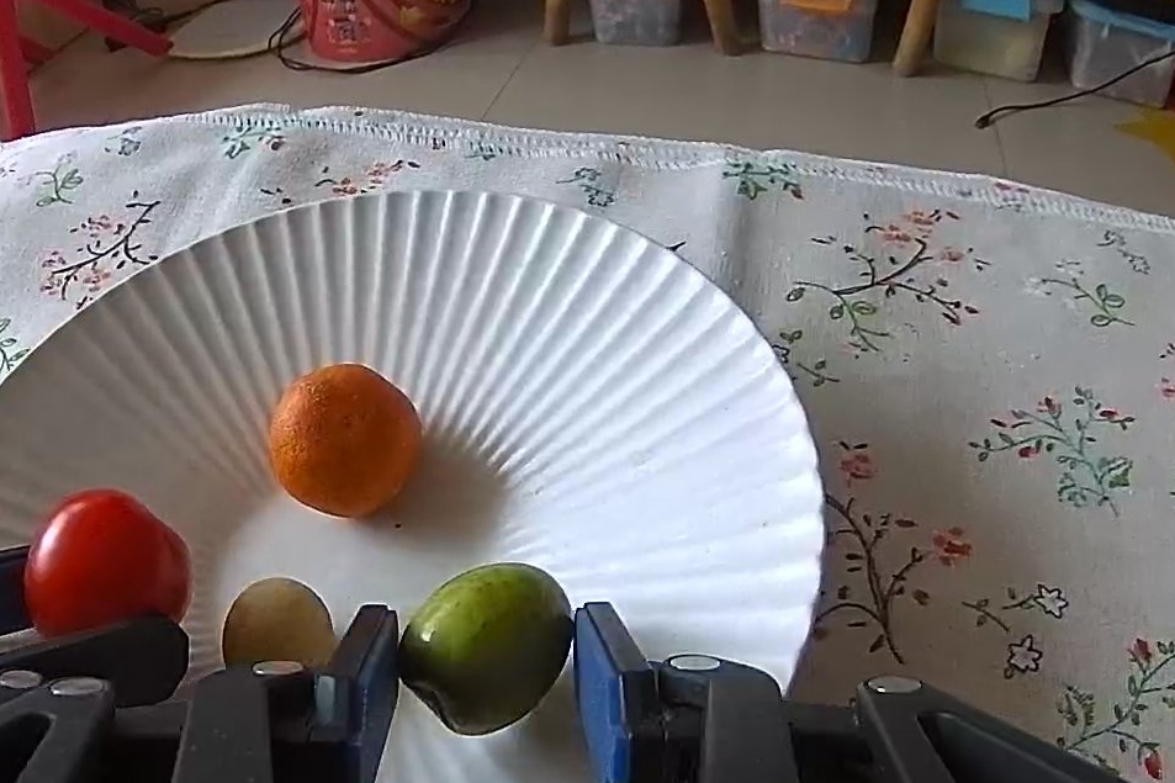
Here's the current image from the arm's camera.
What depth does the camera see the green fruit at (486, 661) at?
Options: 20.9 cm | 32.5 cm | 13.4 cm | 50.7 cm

13.4 cm

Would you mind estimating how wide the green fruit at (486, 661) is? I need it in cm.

2.8 cm

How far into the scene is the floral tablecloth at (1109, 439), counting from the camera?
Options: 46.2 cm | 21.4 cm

21.4 cm

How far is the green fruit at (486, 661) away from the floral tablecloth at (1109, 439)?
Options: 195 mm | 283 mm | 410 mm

195 mm

